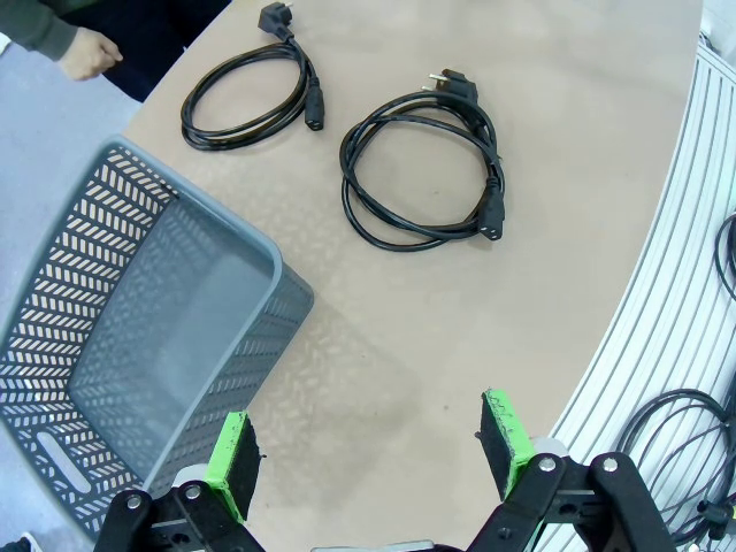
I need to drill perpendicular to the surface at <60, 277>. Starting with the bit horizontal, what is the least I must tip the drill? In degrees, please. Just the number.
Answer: 2
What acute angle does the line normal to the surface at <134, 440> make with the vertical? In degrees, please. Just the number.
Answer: 2
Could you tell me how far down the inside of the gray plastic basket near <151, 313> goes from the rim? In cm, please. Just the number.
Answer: 12.2
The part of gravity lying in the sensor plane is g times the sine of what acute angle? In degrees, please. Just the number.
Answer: 12
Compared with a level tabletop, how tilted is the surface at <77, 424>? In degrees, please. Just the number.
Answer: 89
